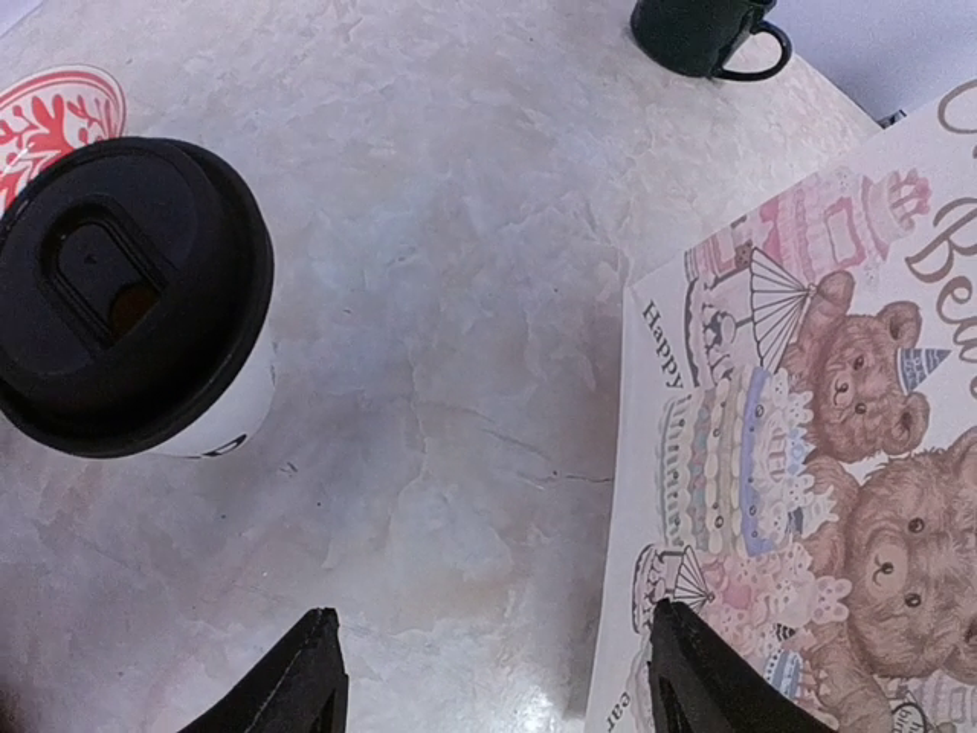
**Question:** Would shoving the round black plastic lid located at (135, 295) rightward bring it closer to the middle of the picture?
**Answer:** yes

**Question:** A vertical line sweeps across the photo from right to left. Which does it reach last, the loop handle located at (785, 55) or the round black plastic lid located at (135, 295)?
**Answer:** the round black plastic lid

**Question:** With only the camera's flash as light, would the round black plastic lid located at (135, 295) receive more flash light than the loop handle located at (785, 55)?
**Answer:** yes

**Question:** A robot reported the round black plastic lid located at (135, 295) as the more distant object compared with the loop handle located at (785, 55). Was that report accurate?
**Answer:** no

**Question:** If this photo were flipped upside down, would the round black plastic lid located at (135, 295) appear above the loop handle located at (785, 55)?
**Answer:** yes

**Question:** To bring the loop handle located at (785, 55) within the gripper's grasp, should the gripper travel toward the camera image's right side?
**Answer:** yes

